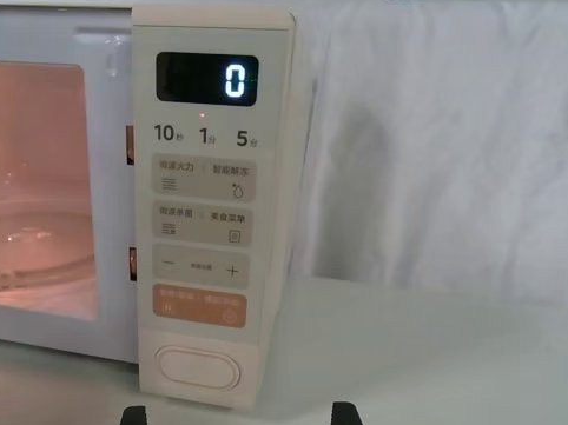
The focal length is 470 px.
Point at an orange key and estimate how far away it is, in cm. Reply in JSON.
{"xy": [197, 307], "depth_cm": 28.5}
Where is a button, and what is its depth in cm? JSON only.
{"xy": [192, 369], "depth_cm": 30.5}
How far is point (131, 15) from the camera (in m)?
0.23
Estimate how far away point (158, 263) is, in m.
0.28
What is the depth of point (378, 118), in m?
0.55
